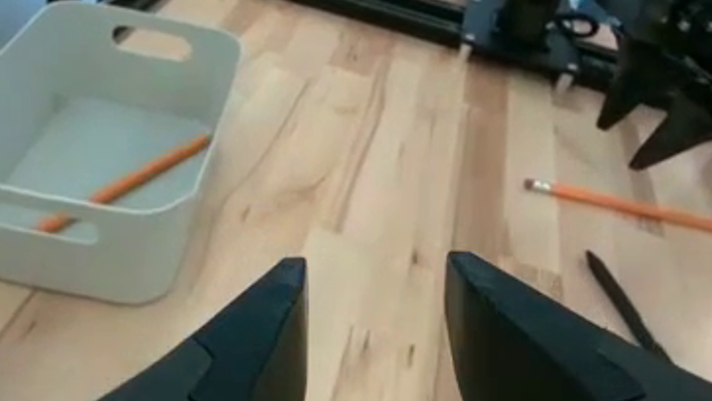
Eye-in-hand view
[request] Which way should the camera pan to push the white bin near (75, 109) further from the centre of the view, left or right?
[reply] right
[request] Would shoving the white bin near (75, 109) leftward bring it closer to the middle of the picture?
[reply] no
